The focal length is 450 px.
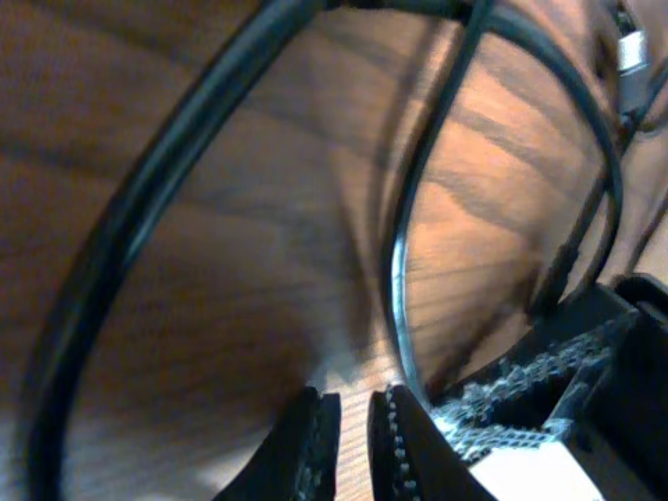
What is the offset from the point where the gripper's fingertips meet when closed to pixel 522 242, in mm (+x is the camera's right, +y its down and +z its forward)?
(55, -36, 41)

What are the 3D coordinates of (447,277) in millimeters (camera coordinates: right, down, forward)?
(29, 7, 115)

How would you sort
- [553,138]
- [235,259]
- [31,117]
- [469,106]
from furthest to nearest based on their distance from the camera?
[553,138]
[469,106]
[235,259]
[31,117]

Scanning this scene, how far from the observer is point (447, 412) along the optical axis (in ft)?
0.431

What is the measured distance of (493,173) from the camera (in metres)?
0.109

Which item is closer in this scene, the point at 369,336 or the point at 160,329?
the point at 160,329

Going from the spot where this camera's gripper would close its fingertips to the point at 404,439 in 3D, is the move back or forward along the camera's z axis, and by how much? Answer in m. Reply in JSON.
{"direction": "back", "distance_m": 0.024}

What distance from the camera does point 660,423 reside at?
13.5 centimetres

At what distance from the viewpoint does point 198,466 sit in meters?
0.084

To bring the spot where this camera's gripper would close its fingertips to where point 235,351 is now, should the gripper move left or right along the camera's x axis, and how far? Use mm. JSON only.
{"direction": "left", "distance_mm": 20}

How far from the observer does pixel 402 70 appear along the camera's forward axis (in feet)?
0.253

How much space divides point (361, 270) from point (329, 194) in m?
0.021

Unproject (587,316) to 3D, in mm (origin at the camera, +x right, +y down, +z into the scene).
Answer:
(81, 21, 141)

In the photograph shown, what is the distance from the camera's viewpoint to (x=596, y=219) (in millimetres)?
174

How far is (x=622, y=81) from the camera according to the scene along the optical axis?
0.133m

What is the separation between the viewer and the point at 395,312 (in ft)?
0.340

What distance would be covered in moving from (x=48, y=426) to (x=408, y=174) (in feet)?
0.233

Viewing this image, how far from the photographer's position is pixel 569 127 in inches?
4.98

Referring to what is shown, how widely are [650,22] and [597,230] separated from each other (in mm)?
78

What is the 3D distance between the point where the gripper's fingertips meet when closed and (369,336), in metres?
0.017

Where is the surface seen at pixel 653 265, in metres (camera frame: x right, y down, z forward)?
(0.199, 0.009, 0.272)

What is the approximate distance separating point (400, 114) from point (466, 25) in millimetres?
21

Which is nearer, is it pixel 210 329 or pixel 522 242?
pixel 210 329

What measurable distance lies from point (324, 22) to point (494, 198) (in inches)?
2.71

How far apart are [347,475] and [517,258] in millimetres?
81

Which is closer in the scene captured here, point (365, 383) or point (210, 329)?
point (210, 329)

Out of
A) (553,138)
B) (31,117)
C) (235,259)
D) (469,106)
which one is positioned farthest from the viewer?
(553,138)
